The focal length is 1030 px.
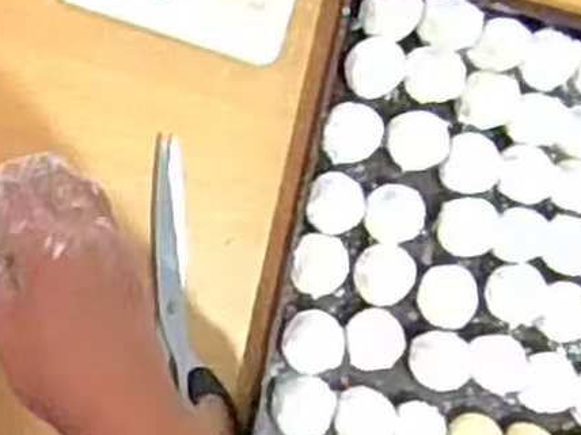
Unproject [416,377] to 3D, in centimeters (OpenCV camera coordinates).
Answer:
(7.1, 9.4, 64.9)

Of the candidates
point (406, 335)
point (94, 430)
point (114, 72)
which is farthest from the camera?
point (406, 335)

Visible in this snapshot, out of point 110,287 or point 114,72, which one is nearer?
point 110,287

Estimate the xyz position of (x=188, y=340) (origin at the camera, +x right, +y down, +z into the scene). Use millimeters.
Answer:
(-60, 72, 607)

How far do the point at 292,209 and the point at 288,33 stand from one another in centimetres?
10.4

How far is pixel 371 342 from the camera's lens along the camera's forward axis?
2.094 feet

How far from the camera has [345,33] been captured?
2.045 ft

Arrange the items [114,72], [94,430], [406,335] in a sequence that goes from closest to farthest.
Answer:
[94,430]
[114,72]
[406,335]

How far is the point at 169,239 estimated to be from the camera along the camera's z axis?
0.604 meters

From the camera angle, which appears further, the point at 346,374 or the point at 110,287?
the point at 346,374

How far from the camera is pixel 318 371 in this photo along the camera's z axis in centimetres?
62.4

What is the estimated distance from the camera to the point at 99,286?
457 millimetres

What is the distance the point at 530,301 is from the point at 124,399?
0.307m

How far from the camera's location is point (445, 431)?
25.86 inches

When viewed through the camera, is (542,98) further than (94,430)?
Yes

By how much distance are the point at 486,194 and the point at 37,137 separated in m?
0.274

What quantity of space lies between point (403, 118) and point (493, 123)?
57 mm

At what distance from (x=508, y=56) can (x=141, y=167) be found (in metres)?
0.232

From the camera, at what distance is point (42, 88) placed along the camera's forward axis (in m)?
0.571

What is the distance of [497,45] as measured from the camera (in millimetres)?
645

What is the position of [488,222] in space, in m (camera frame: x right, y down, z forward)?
(0.116, 0.002, 0.660)

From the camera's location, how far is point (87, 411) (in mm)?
455

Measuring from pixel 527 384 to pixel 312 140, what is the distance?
0.661ft
